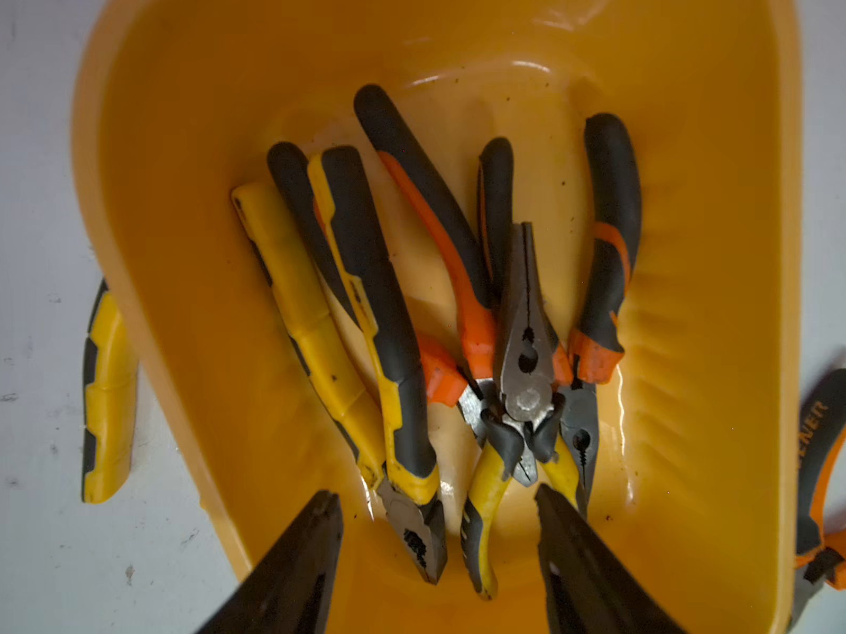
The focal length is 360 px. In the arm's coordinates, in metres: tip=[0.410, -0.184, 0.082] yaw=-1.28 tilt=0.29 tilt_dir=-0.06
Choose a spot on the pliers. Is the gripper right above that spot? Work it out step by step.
Pliers: at (840, 558)
Going straight down, the gripper lands at: (425, 433)
Error right in the image ≈ 0.218 m
Error up in the image ≈ -0.088 m
Image right, in the arm's axes = (cos(yaw), sin(yaw)) = (cos(-1.28), sin(-1.28)) = (0.287, -0.958)
Image up, in the arm's axes = (-sin(yaw), cos(yaw)) = (0.958, 0.287)
Move = error right × image right + error up × image up = 0.218 × (0.287, -0.958) + (-0.088) × (0.958, 0.287) = (-0.022, -0.234) m
Target = tip + move = (0.410, -0.184) + (-0.022, -0.234) = (0.388, -0.418) m
Length of the move = √((-0.022)² + (-0.234)²) = 0.235 m
Lined up (within 0.02 m)? 0.235 ≥ 0.02, so no
